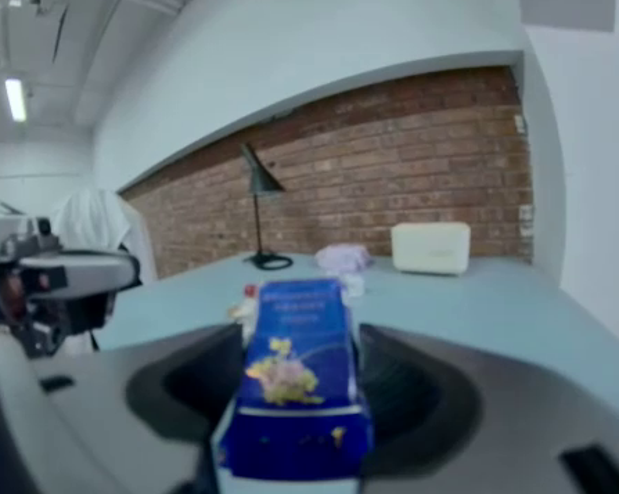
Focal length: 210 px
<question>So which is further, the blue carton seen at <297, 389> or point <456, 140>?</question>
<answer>Point <456, 140></answer>
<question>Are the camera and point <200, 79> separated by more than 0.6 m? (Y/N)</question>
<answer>Y</answer>
